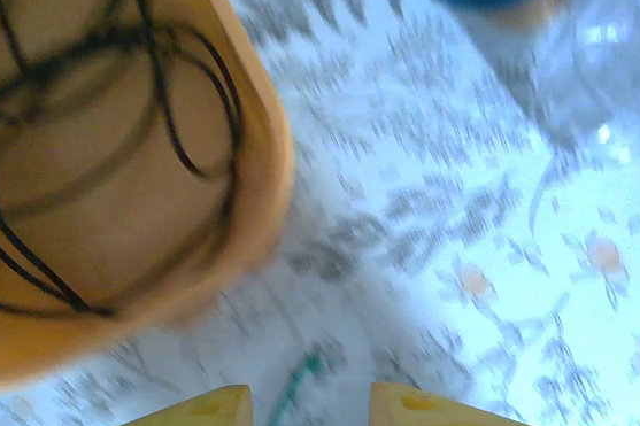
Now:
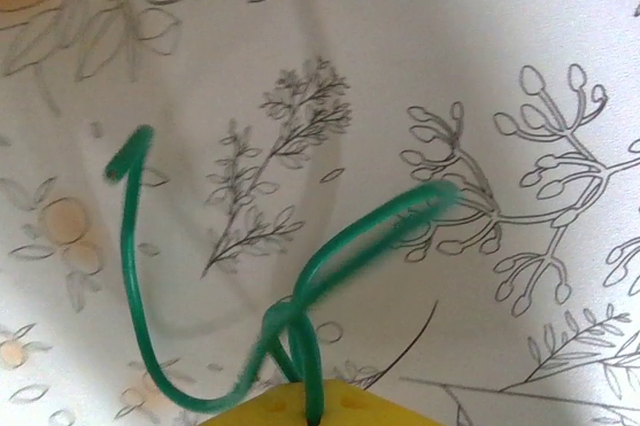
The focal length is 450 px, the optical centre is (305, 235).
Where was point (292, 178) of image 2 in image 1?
[322, 392]
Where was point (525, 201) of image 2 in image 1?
[437, 390]
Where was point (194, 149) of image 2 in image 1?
[273, 383]
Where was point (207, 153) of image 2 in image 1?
[279, 384]
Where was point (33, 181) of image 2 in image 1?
hidden
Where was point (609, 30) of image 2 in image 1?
[452, 310]
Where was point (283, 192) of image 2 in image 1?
[318, 400]
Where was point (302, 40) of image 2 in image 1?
[320, 328]
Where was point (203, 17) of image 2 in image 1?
[274, 322]
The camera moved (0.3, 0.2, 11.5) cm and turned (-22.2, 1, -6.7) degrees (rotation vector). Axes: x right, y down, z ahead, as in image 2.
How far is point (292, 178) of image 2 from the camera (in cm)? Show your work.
Same point in image 1: (322, 392)
Lens distortion: small
Corrected for the turn = (322, 392) rotated by (22.2, -1, 6.7) degrees = (306, 212)
Disparity in y = 212 − 178 = 34 px
Pixels from centre = 212 − 235 = -23 px
Depth = (focal length × move down − pixels from centre × move ahead) / disparity = (450 × 0.2 − (-23) × 11.5) / 34 = (90 − (-264.5)) / 34 = 354.5 / 34 = 10.4 cm
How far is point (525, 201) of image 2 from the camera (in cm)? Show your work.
Same point in image 1: (437, 390)
Lens distortion: small
Corrected for the turn = (437, 390) rotated by (22.2, -1, 6.7) degrees = (413, 223)
Disparity in x = 413 − 525 = -112 px
Pixels from centre = 413 − 305 = 108 px
Depth = (focal length × move right − pixels from centre × move ahead) / disparity = (450 × 0.3 − 108 × 11.5) / (-112) = (135 − 1242) / (-112) = -1107 / (-112) = 9.9 cm
